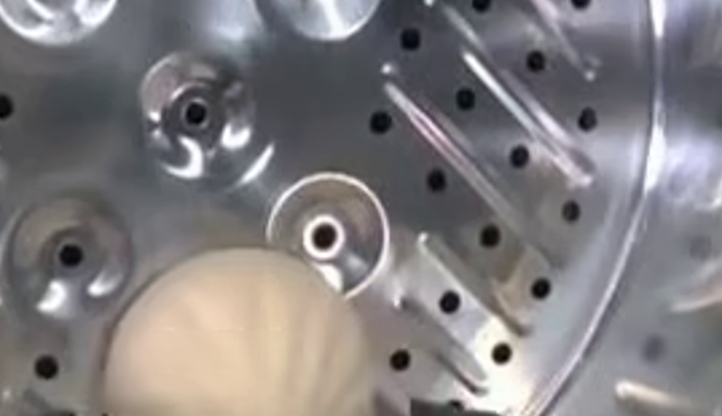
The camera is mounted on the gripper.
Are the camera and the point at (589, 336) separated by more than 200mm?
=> Yes
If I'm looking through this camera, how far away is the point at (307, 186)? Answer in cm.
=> 25.5cm
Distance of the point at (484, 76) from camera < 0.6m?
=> Yes
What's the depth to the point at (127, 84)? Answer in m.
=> 0.232m
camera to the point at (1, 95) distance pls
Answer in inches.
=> 8.7in
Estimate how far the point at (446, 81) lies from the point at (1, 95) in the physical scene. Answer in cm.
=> 12.7cm
